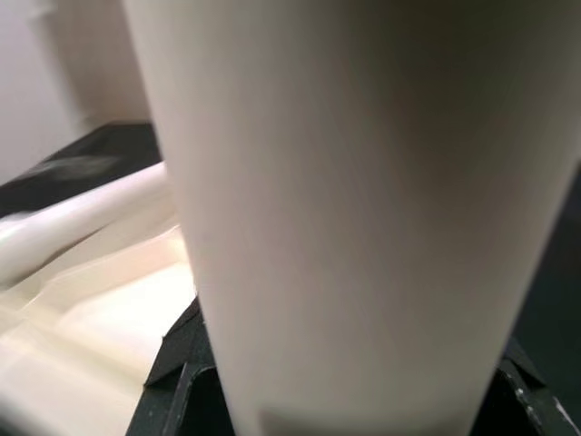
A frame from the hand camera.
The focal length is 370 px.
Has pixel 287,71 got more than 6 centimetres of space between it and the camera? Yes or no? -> No
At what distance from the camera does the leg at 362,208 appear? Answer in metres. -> 0.048 metres
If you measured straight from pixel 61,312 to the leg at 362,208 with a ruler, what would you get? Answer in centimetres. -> 28.6 centimetres
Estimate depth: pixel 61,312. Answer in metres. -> 0.263 metres
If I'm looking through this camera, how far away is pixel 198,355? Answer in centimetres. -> 6.3 centimetres
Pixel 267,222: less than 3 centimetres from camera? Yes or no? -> No
